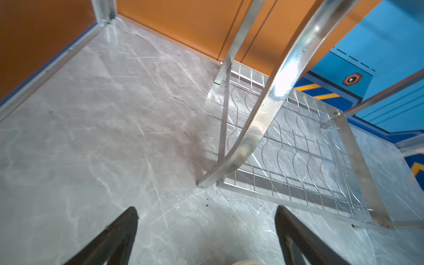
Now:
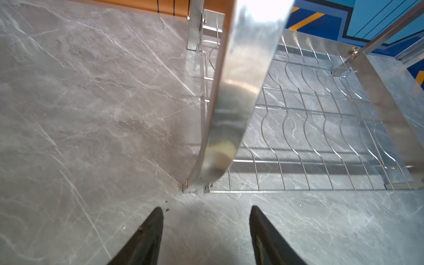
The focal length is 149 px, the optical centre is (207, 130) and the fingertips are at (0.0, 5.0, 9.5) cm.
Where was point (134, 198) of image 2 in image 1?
[186, 189]
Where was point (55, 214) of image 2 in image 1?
[138, 181]
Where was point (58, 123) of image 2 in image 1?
[147, 120]
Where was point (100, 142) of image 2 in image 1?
[170, 142]
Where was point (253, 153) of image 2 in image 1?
[254, 169]
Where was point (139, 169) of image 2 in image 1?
[193, 170]
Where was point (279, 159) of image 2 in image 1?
[271, 178]
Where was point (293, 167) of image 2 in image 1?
[281, 187]
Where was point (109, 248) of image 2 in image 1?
[166, 218]
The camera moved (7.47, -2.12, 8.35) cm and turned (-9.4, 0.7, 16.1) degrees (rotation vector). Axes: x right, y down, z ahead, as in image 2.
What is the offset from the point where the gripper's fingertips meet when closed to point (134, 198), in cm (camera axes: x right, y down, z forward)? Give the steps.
Same point in image 1: (186, 189)
Lens distortion: small
With the camera's turn undone = (186, 189) rotated by (9.4, -0.7, -16.1) degrees = (198, 166)
Disparity in x = 198 − 134 = 64 px
Pixels from centre = 198 − 207 = -9 px
Depth = (focal length × move right − pixels from centre × move ahead) ÷ disparity = (149 × 7.47 − (-9) × 8.35) ÷ 64 = (1113.03 − (-75.15)) ÷ 64 = 1188.18 ÷ 64 = 18.6 cm
Right of the camera ≈ -9.2 cm
Down from the camera ≈ 8.0 cm
From the fingertips = (right, down, depth) − fingertips = (-9.2, 8.0, 18.6) − (0.0, 5.0, 9.5) = (-9.2, 3.0, 9.1) cm
Would closing now pinch that exact spot? no
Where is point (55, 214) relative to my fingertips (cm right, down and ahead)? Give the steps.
Same point in image 1: (138, 181)
Lens distortion: small
With the camera's turn undone = (138, 181) rotated by (9.4, -0.7, -16.1) degrees = (152, 172)
Disparity in x = 152 − 55 = 97 px
Pixels from centre = 152 − 207 = -55 px
Depth = (focal length × move right − pixels from centre × move ahead) ÷ disparity = (149 × 7.47 − (-55) × 8.35) ÷ 97 = (1113.03 − (-459.25)) ÷ 97 = 1572.28 ÷ 97 = 16.2 cm
Right of the camera ≈ -16.6 cm
Down from the camera ≈ 8.6 cm
From the fingertips = (right, down, depth) − fingertips = (-16.6, 8.6, 16.2) − (0.0, 5.0, 9.5) = (-16.6, 3.6, 6.7) cm
Would closing now pinch that exact spot? no
